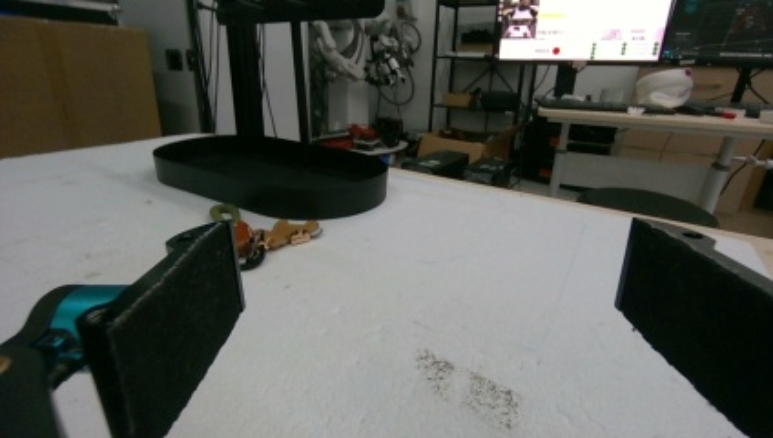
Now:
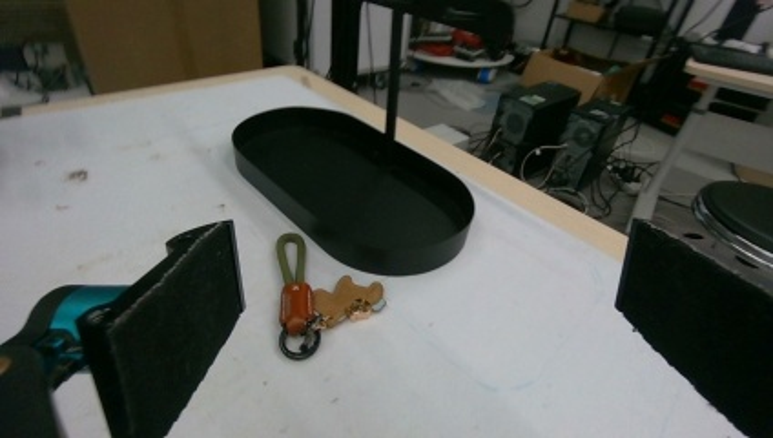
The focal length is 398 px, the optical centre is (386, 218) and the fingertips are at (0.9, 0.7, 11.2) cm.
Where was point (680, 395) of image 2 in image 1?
[579, 246]
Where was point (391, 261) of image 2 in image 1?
[322, 206]
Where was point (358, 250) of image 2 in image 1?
[290, 205]
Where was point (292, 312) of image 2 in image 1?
[236, 239]
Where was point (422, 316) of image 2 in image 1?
[357, 235]
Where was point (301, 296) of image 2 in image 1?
[241, 228]
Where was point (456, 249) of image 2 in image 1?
[378, 198]
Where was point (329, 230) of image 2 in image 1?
[261, 194]
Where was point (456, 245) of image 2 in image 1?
[378, 194]
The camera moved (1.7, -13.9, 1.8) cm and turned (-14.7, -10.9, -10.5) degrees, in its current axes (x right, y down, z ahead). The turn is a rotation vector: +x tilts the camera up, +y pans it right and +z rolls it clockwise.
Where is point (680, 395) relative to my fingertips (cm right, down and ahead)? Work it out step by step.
In image 1: (579, 246)
Lens distortion: small
Corrected for the turn = (579, 246) rotated by (14.7, 10.9, 10.5) degrees = (684, 188)
Parallax in y = 188 - 395 = -207 px
Pixels from centre = 188 - 218 = -30 px
Depth = (focal length × move down - pixels from centre × move ahead) / parallax = (398 × (-13.9) - (-30) × 1.8) / (-207) = (-5532.2 - (-54)) / (-207) = -5478.2 / (-207) = 26.5 cm
Right of the camera ≈ 19.9 cm
Down from the camera ≈ 11.9 cm
From the fingertips = (right, down, depth) - fingertips = (19.9, 11.9, 26.5) - (0.9, 0.7, 11.2) = (19.0, 11.2, 15.3) cm
Would closing now pinch that exact spot? no
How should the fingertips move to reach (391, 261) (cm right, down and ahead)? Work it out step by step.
In image 1: (322, 206)
Lens distortion: small
Corrected for the turn = (322, 206) rotated by (14.7, 10.9, 10.5) degrees = (410, 97)
Parallax in y = 97 - 261 = -164 px
Pixels from centre = 97 - 218 = -121 px
Depth = (focal length × move down - pixels from centre × move ahead) / parallax = (398 × (-13.9) - (-121) × 1.8) / (-164) = (-5532.2 - (-217.8)) / (-164) = -5314.4 / (-164) = 32.4 cm
Right of the camera = (x - centre x) × depth / focal length = (391 - 386) × 32.4 / 398 = 0.4 cm
Down from the camera = (y - centre y) × depth / focal length = (261 - 218) × 32.4 / 398 = 3.5 cm
From the fingertips = (right, down, depth) - fingertips = (0.4, 3.5, 32.4) - (0.9, 0.7, 11.2) = (-0.5, 2.8, 21.2) cm
Would closing now pinch that exact spot? no
